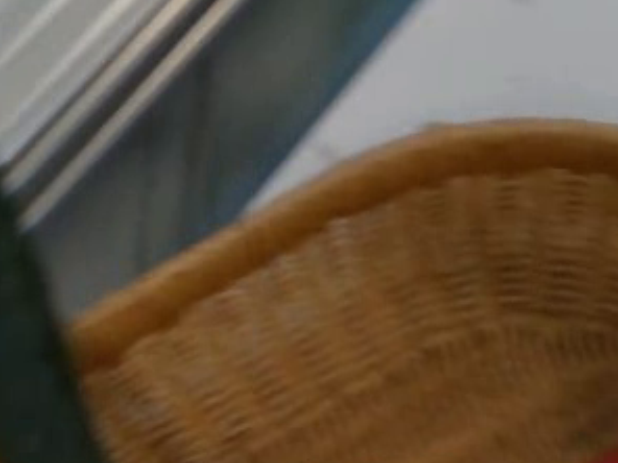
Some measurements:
- the basket @ (x=512, y=295) distance to camera: 19.5 in
- the spot at (x=7, y=59) range from camera: 26.4 in
- the cucumber @ (x=34, y=378) camera distance: 16.3 in
- depth to the spot at (x=107, y=345): 18.1 in
- the spot at (x=598, y=201)-to-spot at (x=583, y=82) depth gap: 4.4 in
- farthest of the spot at (x=1, y=439) and the spot at (x=128, y=416): The spot at (x=128, y=416)
